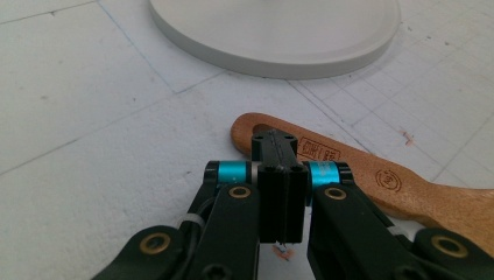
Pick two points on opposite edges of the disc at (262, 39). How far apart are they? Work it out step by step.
True size ≈ 15.4 cm
Edges: (171, 39), (390, 39)
Size in the image = 390 − 171 = 219 px
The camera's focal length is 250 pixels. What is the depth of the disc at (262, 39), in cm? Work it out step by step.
Depth = focal length × true size ÷ size in the image = 250 × 15.4 ÷ 219 = 17.6 cm
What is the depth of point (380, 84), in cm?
16.7
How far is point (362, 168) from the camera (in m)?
0.106
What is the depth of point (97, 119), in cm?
13.3
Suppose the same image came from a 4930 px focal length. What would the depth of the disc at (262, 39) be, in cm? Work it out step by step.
Depth = focal length × true size ÷ size in the image = 4930 × 15.4 ÷ 219 = 346.7 cm
